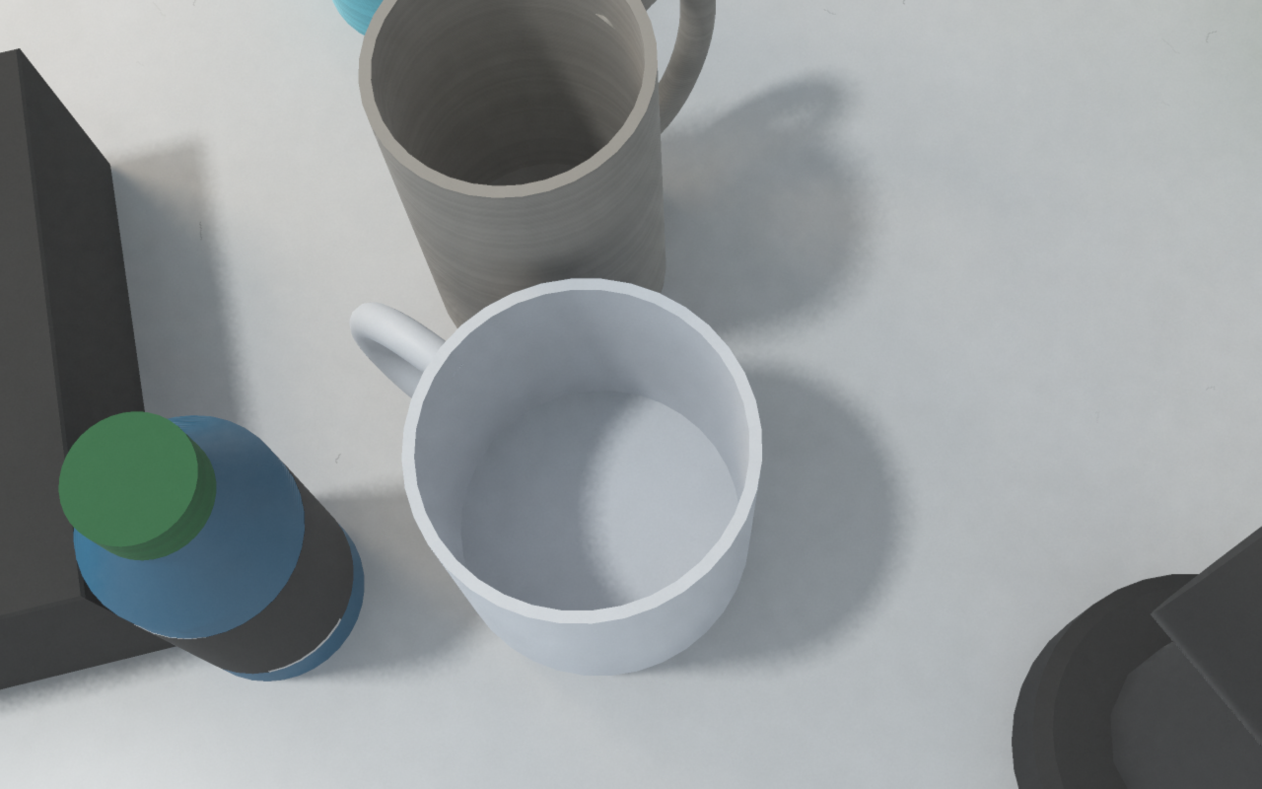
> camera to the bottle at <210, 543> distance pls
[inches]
Approximately 13.0 inches
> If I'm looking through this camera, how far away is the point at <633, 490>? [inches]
Approximately 16.9 inches
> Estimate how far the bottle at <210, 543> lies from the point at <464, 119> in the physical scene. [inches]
Approximately 6.0 inches
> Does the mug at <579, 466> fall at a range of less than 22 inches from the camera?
Yes
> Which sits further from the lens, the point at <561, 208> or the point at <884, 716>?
The point at <884, 716>
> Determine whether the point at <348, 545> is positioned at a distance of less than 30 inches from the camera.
Yes
